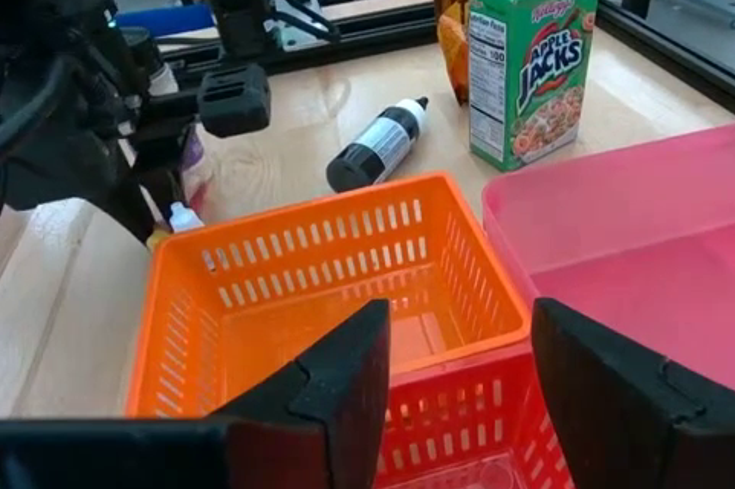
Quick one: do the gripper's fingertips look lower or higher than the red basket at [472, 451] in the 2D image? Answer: The gripper's fingertips are higher in the 2D image.
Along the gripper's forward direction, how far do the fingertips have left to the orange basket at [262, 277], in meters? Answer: 0.147 meters.
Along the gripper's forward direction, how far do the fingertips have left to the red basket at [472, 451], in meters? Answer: 0.062 meters.
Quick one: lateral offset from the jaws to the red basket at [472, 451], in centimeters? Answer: It comes to 1.3 centimeters right.
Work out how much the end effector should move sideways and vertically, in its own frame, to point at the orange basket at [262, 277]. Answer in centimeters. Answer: It's 9.3 centimeters left and 6.1 centimeters down in the gripper's frame.
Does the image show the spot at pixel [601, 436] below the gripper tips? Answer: Yes.
